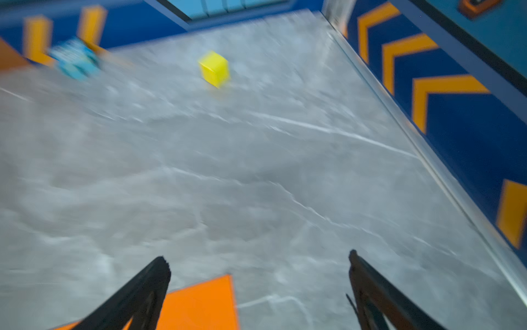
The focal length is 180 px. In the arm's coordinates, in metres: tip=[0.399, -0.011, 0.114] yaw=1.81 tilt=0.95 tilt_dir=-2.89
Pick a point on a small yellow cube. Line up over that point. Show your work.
Small yellow cube: pixel (213, 63)
Where the gripper would land: (261, 266)
Gap right in the image ≈ -0.069 m
Gap up in the image ≈ 0.243 m
Image right, in the arm's axes = (cos(yaw), sin(yaw)) = (cos(1.81), sin(1.81)) = (-0.237, 0.972)
Image up, in the arm's axes = (-sin(yaw), cos(yaw)) = (-0.972, -0.237)
Move = gap right × image right + gap up × image up = -0.069 × (-0.237, 0.972) + 0.243 × (-0.972, -0.237) = (-0.220, -0.125) m
New position = tip + move = (0.399, -0.011) + (-0.220, -0.125) = (0.179, -0.136) m
Distance to move = √((-0.220)² + (-0.125)²) = 0.253 m
Lined up before the move (within 0.02 m)? 0.253 ≥ 0.02, so no
